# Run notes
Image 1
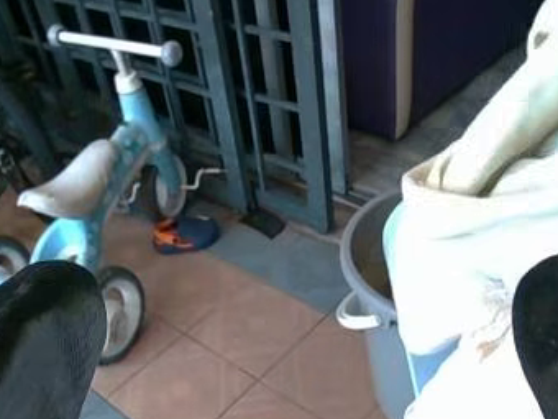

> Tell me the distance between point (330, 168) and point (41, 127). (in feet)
1.9 feet
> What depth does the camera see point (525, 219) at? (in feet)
0.8 feet
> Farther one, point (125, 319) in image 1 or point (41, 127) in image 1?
Point (41, 127) in image 1
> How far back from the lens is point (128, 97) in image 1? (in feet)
4.1 feet
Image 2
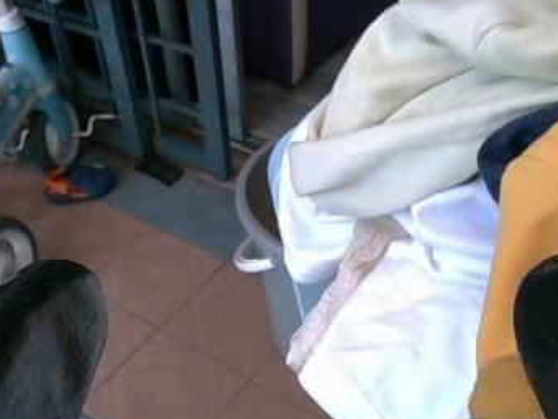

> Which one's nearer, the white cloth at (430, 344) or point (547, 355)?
Point (547, 355)
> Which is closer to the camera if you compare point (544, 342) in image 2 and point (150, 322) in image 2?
Point (544, 342) in image 2
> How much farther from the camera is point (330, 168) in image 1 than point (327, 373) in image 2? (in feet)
3.5 feet
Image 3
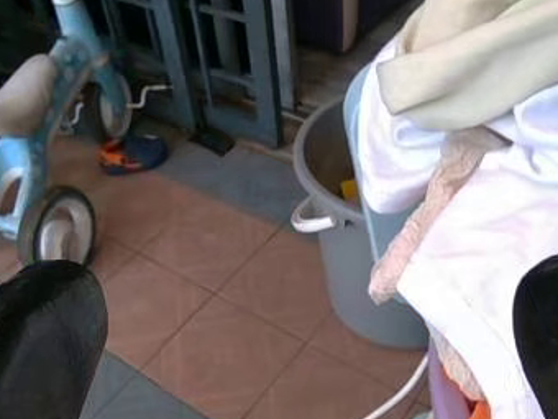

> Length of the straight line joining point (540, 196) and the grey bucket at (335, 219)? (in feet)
1.9 feet
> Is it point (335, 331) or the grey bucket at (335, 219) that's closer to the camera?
The grey bucket at (335, 219)
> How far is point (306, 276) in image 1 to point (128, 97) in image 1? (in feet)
1.6 feet
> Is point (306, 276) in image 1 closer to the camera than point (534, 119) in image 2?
No
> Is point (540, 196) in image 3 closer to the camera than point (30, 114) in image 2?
Yes
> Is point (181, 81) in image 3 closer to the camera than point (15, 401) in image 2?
No
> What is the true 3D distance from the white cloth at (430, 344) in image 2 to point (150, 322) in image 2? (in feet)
2.9 feet
